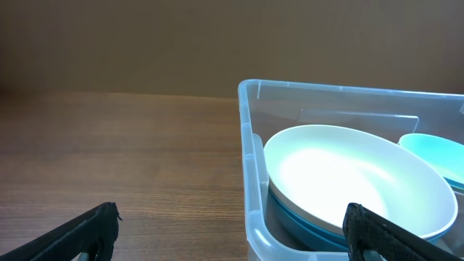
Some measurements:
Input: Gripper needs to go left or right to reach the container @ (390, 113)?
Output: Right.
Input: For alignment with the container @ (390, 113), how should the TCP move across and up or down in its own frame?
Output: Right 24.7 centimetres, down 6.4 centimetres.
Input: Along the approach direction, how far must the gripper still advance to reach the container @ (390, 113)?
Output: Around 27.1 centimetres.
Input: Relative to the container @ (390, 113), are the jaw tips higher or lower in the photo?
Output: Lower.
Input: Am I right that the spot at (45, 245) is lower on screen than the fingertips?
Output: Yes.
